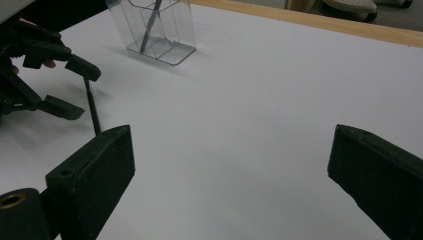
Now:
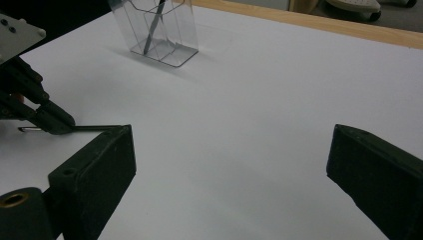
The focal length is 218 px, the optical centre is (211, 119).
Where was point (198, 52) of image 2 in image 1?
[195, 50]
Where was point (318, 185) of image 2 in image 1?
[319, 185]
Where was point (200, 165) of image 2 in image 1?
[198, 165]
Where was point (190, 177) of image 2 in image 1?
[188, 178]
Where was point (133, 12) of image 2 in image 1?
[129, 9]
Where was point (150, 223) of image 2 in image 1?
[147, 225]
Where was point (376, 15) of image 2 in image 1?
[372, 15]
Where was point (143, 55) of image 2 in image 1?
[140, 53]
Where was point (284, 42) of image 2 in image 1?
[283, 40]
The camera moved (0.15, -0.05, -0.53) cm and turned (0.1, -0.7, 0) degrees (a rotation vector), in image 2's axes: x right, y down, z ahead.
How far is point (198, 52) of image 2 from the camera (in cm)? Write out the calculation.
In image 1: (195, 50)
Lens distortion: small
Without the rotation = (195, 50) rotated by (-0.1, 0.7, 0) degrees = (198, 50)
Disparity in y = 50 - 52 = -2 px, too small to triangulate
Depth ~ 37.2 cm
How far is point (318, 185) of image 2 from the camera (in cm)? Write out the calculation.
In image 1: (319, 185)
Lens distortion: small
Without the rotation = (319, 185) rotated by (-0.1, 0.7, 0) degrees = (322, 186)
Disparity in x = 322 - 318 = 4 px, too small to triangulate
Depth ~ 19.9 cm
